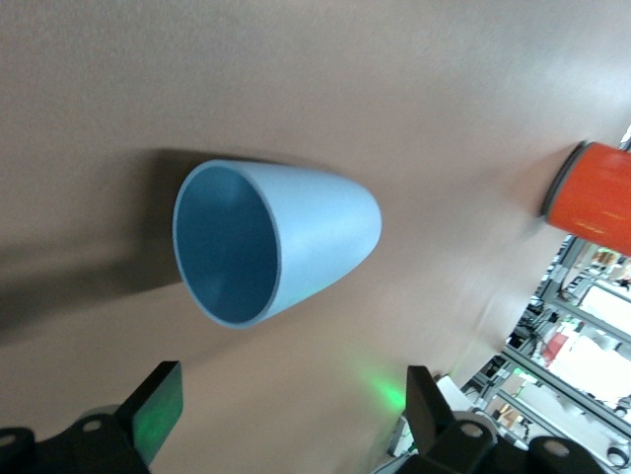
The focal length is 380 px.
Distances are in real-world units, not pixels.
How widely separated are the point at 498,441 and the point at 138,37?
0.607 feet

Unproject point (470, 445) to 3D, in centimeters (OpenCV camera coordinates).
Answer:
(3.9, 5.3, 9.8)

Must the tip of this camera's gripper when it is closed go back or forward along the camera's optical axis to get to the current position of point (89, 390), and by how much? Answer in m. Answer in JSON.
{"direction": "forward", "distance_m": 0.044}

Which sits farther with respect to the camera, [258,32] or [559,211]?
[559,211]

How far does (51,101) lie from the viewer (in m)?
0.137

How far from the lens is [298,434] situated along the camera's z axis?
44.1cm

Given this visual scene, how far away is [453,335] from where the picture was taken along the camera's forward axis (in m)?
0.735

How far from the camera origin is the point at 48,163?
14.6 cm

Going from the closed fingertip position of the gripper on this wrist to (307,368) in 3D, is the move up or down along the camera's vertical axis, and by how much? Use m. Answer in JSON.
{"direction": "down", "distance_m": 0.063}

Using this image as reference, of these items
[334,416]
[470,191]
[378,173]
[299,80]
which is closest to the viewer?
[299,80]

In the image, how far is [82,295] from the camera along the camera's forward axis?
180 mm

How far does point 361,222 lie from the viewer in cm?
20.9

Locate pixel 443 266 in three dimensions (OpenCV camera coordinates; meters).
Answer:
(0.166, 0.033, 0.510)

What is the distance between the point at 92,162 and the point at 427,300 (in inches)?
18.32

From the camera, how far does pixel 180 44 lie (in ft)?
0.519

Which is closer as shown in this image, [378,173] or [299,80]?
[299,80]

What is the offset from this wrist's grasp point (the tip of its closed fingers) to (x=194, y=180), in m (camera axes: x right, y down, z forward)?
(-0.049, -0.091, 0.017)

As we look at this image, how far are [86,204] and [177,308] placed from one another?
8.5 cm

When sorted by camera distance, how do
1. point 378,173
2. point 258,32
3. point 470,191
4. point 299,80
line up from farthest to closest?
point 470,191
point 378,173
point 299,80
point 258,32

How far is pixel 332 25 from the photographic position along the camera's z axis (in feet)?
0.677

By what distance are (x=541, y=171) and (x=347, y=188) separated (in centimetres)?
55.7

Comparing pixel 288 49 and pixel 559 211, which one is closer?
pixel 288 49

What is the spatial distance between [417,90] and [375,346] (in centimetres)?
30.9

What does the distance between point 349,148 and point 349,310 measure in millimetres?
177

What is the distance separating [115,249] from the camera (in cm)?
18.1

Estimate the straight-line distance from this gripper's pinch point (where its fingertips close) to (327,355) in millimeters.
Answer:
239

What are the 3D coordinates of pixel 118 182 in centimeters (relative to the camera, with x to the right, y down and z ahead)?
(-8.8, -2.6, 16.7)
